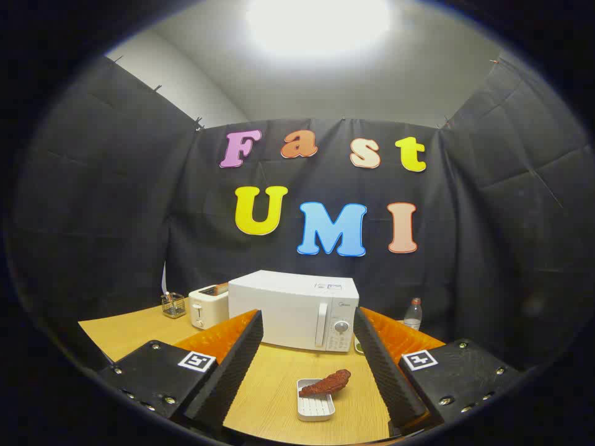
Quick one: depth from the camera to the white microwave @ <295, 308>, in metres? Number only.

0.505

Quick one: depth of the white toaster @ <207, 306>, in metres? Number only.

0.552

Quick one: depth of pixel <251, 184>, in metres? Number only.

1.088

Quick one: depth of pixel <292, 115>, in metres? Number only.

2.333

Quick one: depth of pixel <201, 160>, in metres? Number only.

1.162

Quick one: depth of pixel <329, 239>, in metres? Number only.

0.951

